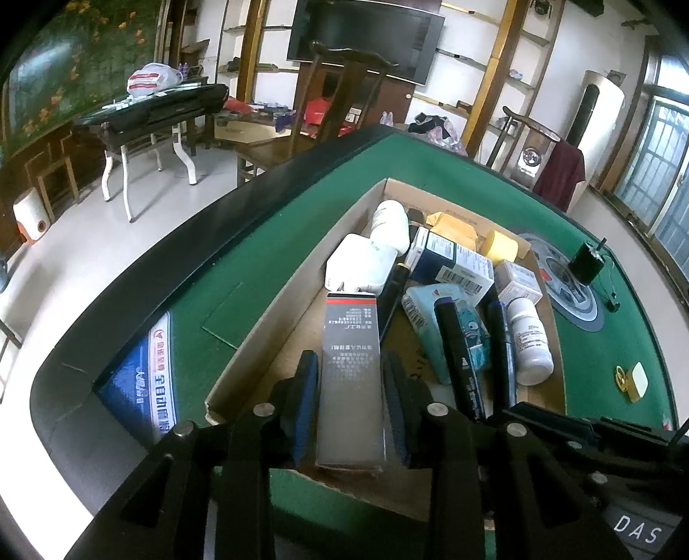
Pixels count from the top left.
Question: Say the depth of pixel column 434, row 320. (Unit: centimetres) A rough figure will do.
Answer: 17 centimetres

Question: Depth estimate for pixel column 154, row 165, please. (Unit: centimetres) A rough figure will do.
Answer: 169 centimetres

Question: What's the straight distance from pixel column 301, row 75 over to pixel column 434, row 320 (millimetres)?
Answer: 2507 millimetres

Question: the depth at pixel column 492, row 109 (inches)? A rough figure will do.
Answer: 60 inches

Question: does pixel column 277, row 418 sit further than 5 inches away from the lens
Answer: no

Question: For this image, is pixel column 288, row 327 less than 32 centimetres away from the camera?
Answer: yes

